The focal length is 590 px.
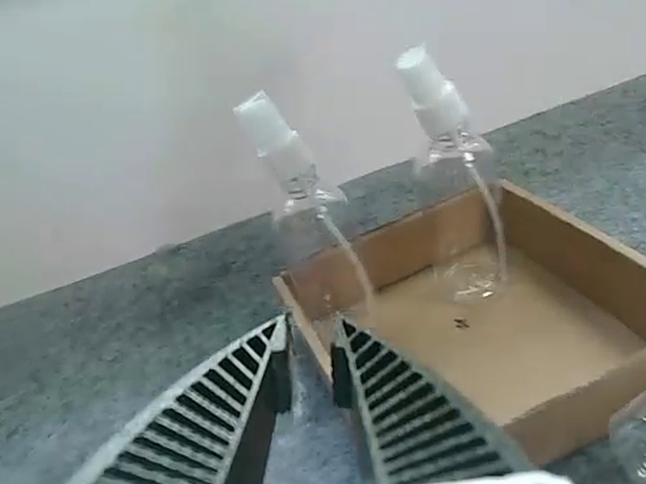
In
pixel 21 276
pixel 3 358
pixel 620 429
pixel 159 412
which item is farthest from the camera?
pixel 21 276

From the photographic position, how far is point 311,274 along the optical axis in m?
0.33

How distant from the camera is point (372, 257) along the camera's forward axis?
0.36 m

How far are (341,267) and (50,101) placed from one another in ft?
0.81

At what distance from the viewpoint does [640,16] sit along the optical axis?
1.669 feet

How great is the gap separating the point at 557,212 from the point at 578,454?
13.0 centimetres

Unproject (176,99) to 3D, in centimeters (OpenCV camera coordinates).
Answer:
(-10.8, -10.5, 43.8)

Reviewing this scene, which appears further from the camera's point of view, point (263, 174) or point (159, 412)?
point (263, 174)

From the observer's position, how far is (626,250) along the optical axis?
286 mm

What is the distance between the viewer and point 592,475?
0.24 metres

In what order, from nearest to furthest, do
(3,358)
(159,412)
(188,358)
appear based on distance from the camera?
(159,412), (188,358), (3,358)

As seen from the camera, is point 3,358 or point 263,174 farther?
point 263,174

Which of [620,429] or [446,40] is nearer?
[620,429]

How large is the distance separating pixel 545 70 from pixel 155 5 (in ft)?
1.05

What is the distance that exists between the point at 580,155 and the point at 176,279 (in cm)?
31.8

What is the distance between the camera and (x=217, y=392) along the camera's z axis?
0.342 ft

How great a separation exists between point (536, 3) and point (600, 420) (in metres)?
0.35

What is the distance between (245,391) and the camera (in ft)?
0.35

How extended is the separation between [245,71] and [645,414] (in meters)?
0.34

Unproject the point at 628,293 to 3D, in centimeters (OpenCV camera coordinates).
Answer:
(14.7, 2.5, 28.9)

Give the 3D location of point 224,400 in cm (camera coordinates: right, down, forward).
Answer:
(-1.7, 2.8, 10.3)

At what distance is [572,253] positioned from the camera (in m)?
0.32

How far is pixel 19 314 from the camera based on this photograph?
1.509 feet
